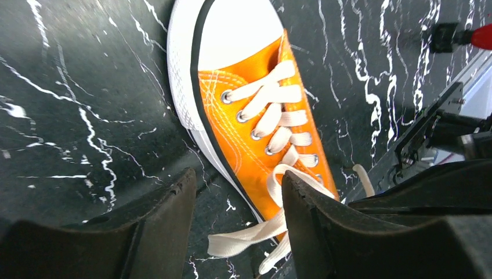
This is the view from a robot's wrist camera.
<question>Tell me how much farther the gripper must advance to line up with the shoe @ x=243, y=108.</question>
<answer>3.5 centimeters</answer>
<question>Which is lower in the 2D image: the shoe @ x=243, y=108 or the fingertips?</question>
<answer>the fingertips</answer>
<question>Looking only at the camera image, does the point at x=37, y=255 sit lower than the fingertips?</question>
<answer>yes</answer>
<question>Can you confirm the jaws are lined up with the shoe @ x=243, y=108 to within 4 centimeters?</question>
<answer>yes</answer>
